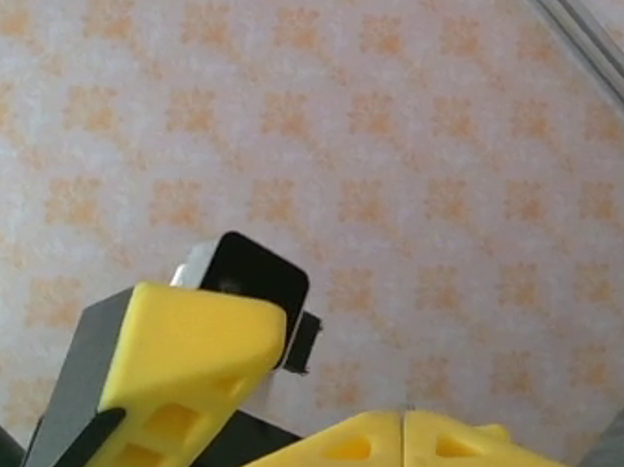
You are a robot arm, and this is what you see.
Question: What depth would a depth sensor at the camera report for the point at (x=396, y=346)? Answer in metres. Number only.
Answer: 0.760

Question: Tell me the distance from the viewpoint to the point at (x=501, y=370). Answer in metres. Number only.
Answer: 0.774

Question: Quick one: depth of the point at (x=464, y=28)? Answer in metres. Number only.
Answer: 0.801

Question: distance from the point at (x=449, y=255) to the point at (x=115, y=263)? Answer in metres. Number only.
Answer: 0.339

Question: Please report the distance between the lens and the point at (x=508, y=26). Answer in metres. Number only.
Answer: 0.810

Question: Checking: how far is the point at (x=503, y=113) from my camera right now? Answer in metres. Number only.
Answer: 0.800

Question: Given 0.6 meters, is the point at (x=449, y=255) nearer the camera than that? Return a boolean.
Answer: False

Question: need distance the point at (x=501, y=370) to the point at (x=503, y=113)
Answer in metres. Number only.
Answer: 0.286

